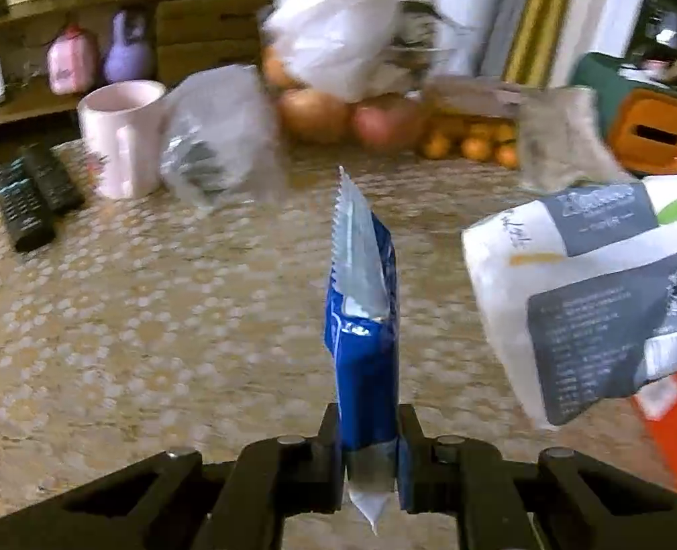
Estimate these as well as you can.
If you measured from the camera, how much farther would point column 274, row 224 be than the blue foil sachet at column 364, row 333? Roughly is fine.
about 35 cm
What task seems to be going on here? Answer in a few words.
Picking up a small packet
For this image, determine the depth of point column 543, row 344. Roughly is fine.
about 18 cm
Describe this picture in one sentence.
A gripper holds a small blue and silver packet above a table with a floral pattern, with a pink mug, remote controls, fruit and bags around it.
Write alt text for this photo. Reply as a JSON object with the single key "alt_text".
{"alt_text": "Black gripper jaws holding a blue and silver packet over a cluttered table with a flowery cover"}
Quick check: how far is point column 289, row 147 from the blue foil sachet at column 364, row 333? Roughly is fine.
about 49 cm
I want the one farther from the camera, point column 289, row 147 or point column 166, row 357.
point column 289, row 147
